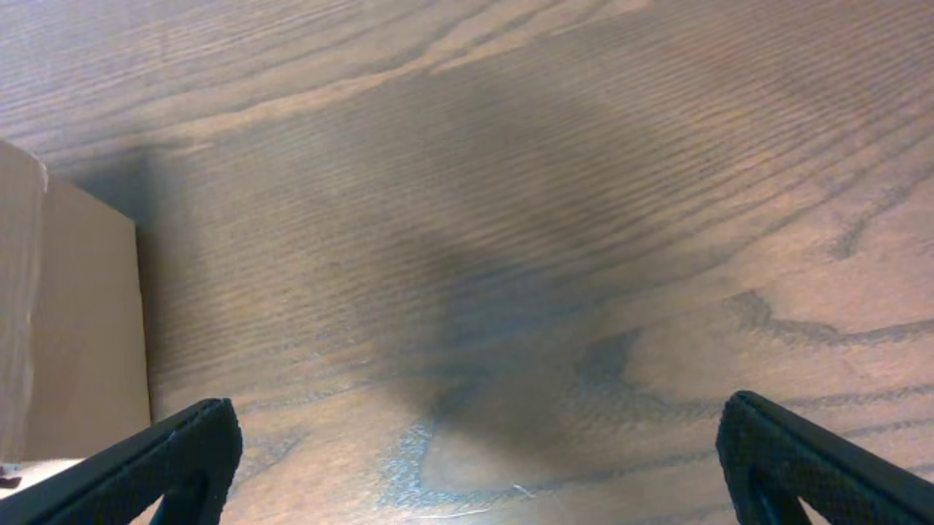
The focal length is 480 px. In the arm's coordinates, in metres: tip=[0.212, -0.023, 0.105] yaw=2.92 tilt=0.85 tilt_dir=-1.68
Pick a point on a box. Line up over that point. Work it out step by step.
Box: at (73, 347)
Spot straight below the gripper: (497, 451)
Error right in the picture ≈ -0.173 m
Error up in the picture ≈ 0.036 m
Picture right, in the arm's axes = (cos(yaw), sin(yaw)) = (cos(2.92), sin(2.92)) = (-0.976, 0.220)
Picture up, in the arm's axes = (-sin(yaw), cos(yaw)) = (-0.220, -0.976)
Move = error right × picture right + error up × picture up = -0.173 × (-0.976, 0.220) + 0.036 × (-0.220, -0.976) = (0.161, -0.073) m
Target = tip + move = (0.212, -0.023) + (0.161, -0.073) = (0.373, -0.096) m
Distance to move = √(0.161² + (-0.073)²) = 0.177 m
Already lined up (within 0.02 m)? 0.177 ≥ 0.02, so no
